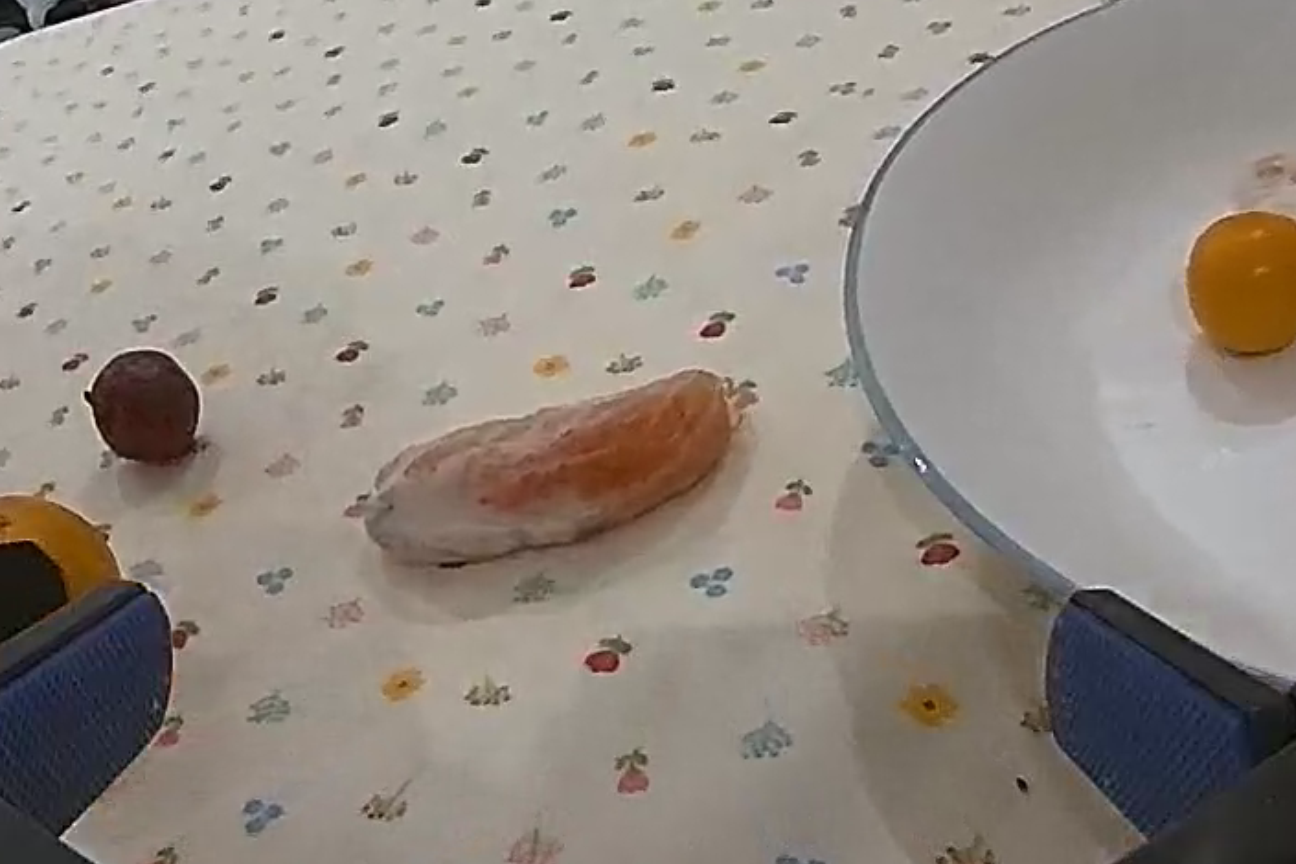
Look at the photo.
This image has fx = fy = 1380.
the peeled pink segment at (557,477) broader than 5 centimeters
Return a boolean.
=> False
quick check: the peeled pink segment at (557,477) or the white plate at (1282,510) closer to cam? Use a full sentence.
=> Out of the peeled pink segment at (557,477) and the white plate at (1282,510), closest to the camera is the white plate.
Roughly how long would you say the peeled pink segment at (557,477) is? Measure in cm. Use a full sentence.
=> The real-world length of the peeled pink segment at (557,477) comes to approximately 7.0 centimeters.
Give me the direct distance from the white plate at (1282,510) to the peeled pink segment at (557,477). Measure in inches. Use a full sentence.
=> The white plate at (1282,510) and the peeled pink segment at (557,477) are 4.8 inches apart.
